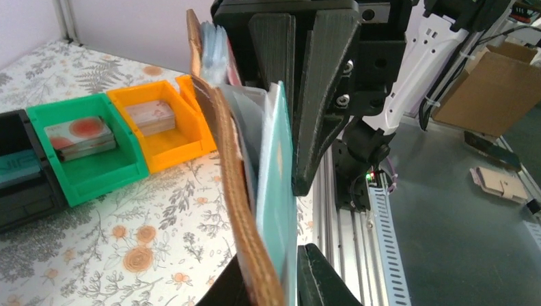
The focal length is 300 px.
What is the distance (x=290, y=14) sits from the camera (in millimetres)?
136

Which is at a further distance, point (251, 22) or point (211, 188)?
point (211, 188)

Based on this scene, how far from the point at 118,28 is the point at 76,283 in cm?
66.4

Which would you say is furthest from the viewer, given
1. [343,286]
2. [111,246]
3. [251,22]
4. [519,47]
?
[519,47]

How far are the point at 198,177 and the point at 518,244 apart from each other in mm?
676

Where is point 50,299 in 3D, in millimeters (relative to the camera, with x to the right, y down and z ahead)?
(-277, 185, 373)

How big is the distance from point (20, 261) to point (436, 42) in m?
0.66

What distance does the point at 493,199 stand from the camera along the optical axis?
69.3cm

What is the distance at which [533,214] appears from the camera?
27.00 inches

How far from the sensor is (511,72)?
764 mm

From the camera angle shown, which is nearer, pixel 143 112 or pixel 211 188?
pixel 211 188

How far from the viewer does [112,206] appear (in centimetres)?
47.9

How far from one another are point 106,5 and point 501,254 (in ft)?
3.52

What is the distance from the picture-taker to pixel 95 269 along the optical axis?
1.341 ft

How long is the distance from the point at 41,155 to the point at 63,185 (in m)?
0.05

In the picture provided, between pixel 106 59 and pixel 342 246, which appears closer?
pixel 342 246

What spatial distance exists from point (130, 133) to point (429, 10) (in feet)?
1.66

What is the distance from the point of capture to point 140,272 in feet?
1.37

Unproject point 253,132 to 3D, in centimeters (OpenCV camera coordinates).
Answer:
(-0.5, -0.6, 8.1)

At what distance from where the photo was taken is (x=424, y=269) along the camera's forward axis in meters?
0.52

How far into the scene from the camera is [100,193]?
46.3cm

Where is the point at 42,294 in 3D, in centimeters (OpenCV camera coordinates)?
(-28.9, 17.9, 37.5)

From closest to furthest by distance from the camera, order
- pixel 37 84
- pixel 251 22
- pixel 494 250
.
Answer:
pixel 251 22
pixel 494 250
pixel 37 84
